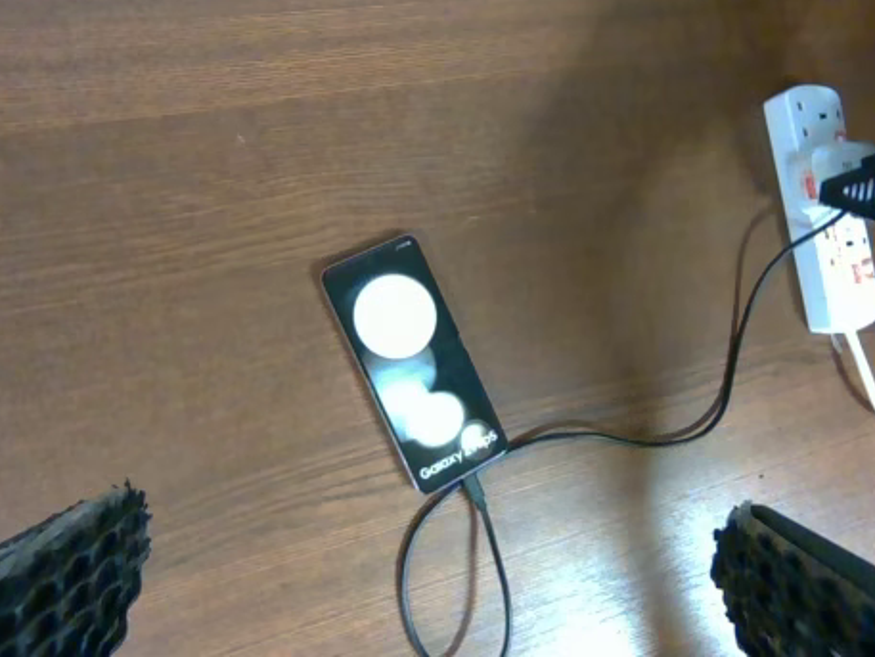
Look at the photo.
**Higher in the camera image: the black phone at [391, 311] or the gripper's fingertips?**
The black phone at [391, 311]

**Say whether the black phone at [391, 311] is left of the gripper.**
Yep

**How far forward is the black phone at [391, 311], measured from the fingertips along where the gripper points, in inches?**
Approx. 11.9 in

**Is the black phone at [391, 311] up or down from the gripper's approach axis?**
Down

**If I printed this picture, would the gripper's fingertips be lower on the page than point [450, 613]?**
Nope

